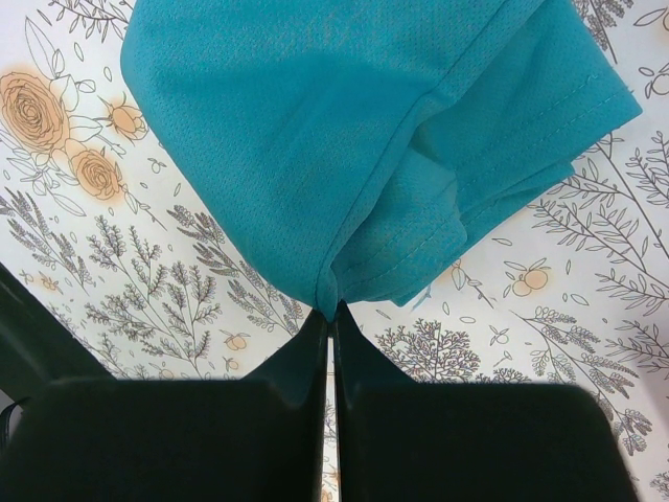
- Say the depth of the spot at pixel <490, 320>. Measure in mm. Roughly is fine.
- 200 mm.
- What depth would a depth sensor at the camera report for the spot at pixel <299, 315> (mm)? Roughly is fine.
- 227 mm.
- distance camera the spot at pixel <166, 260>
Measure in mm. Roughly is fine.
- 230 mm.
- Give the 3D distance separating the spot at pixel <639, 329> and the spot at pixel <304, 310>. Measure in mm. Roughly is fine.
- 160 mm.
